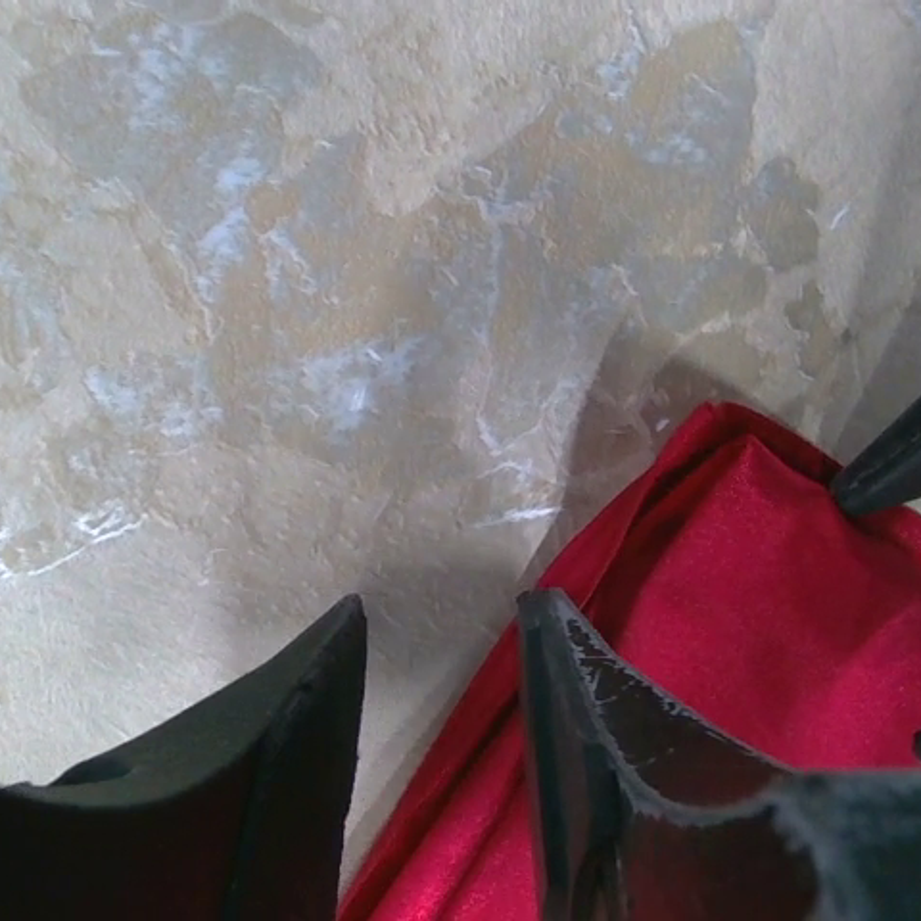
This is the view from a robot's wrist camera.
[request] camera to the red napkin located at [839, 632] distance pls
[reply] 0.17 meters.
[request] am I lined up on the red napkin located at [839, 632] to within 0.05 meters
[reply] No.
